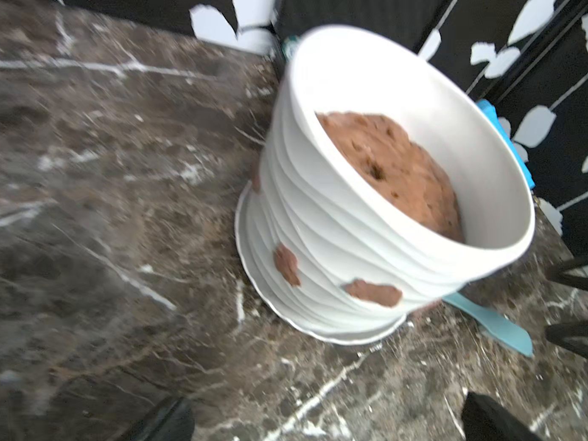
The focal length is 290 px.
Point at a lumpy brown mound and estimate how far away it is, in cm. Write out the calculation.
Position in the image: (391, 162)
Endpoints: (341, 112), (461, 230)
Span in the image = √((461 - 341)² + (230 - 112)²) = 168 px
Real span ≈ 15.3 cm
Depth = focal length × real span / span in the image = 290 × 15.3 / 168 = 26.4 cm
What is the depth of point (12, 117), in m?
0.258
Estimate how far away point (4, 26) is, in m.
0.300
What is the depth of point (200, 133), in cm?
34.0
